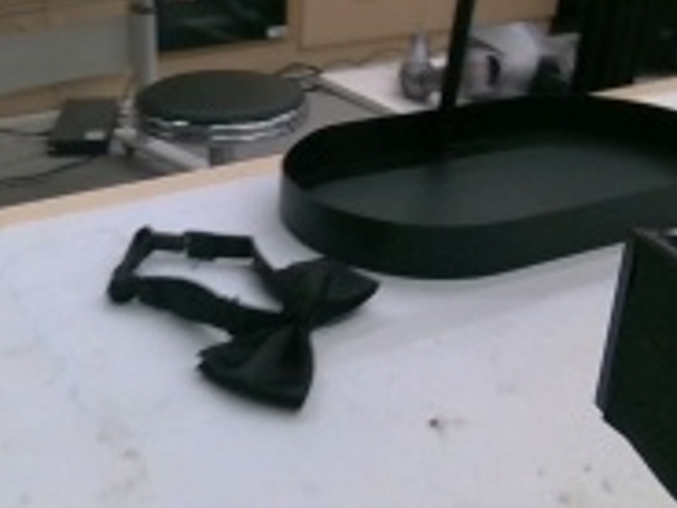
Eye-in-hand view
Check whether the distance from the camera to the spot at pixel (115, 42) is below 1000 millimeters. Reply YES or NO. NO.
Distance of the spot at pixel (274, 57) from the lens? 3007 millimeters.
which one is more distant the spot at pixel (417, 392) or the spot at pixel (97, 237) The spot at pixel (97, 237).
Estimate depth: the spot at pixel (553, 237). 435 millimeters.
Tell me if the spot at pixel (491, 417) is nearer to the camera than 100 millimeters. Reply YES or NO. NO.
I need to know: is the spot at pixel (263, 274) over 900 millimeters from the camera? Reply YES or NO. NO.
